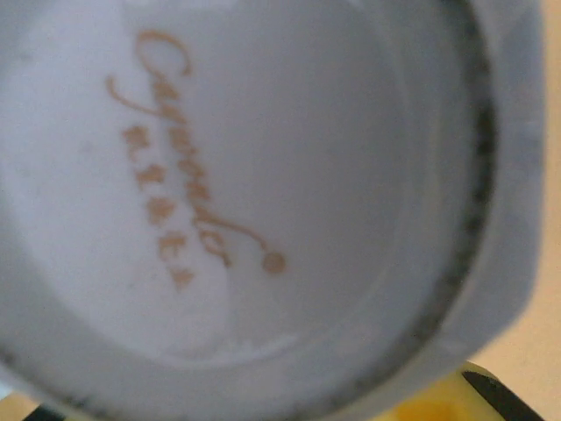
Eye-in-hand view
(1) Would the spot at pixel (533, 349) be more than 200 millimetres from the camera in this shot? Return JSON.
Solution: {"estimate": false}
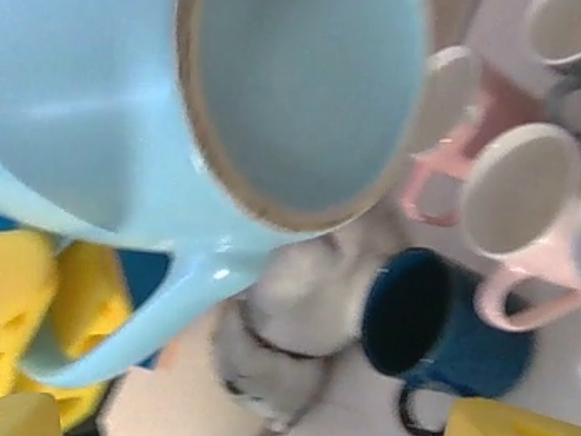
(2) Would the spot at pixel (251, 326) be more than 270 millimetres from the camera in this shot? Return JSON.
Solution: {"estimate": true}
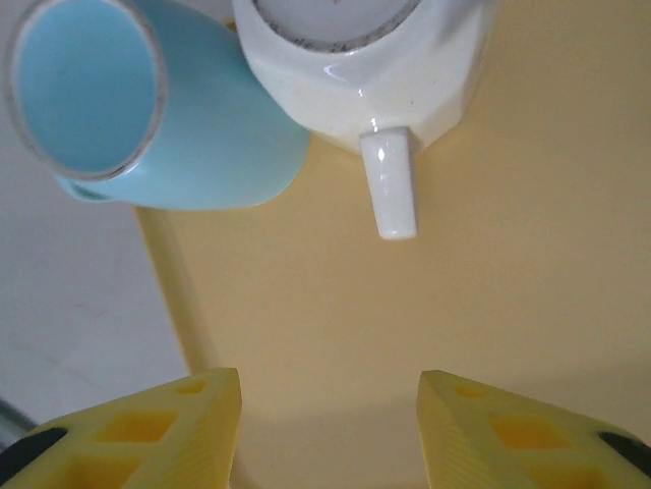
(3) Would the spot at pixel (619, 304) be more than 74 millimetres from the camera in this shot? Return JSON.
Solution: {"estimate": true}
